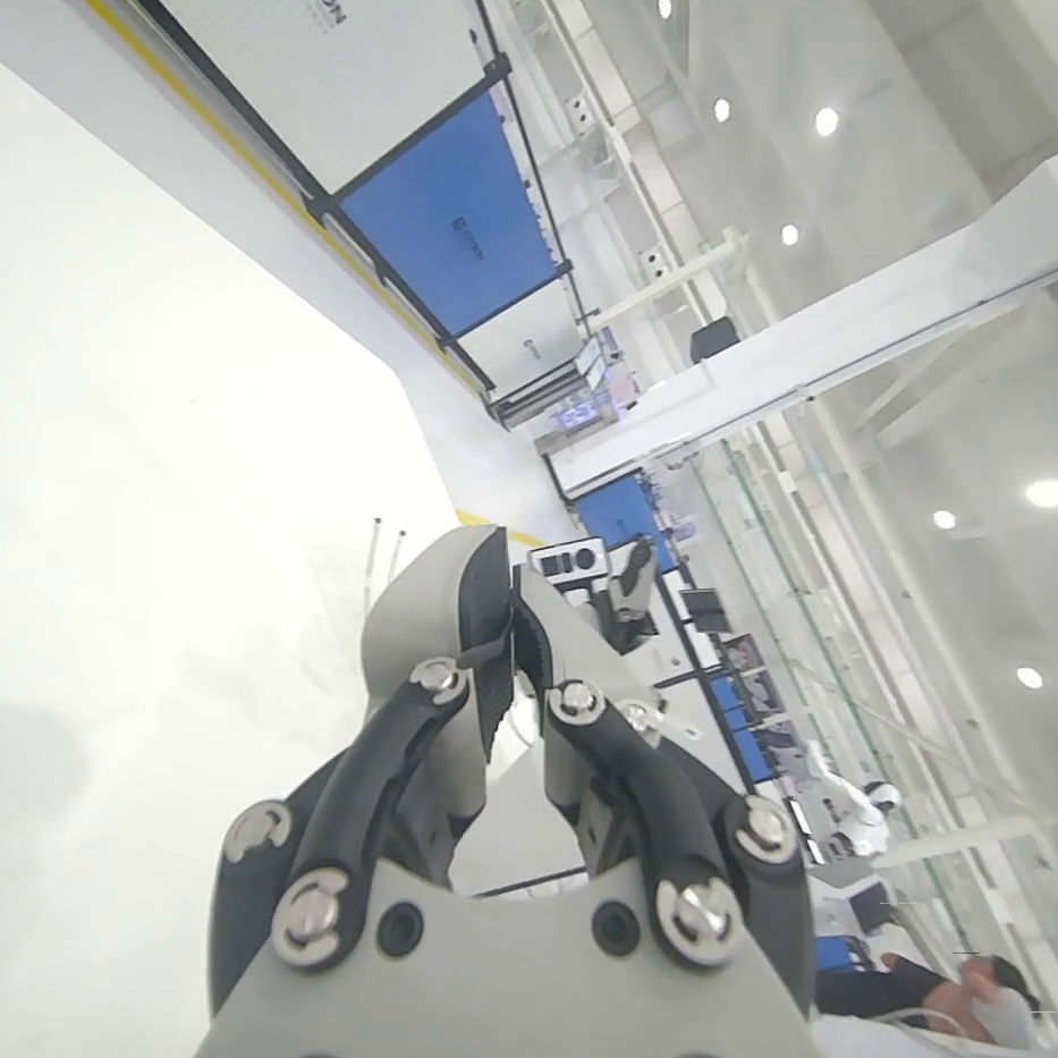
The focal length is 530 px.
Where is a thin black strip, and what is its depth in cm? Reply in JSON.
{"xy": [499, 68], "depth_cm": 189.5}
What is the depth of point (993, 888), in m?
3.95
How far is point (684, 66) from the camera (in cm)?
408.2
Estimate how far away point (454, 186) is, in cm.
228.6
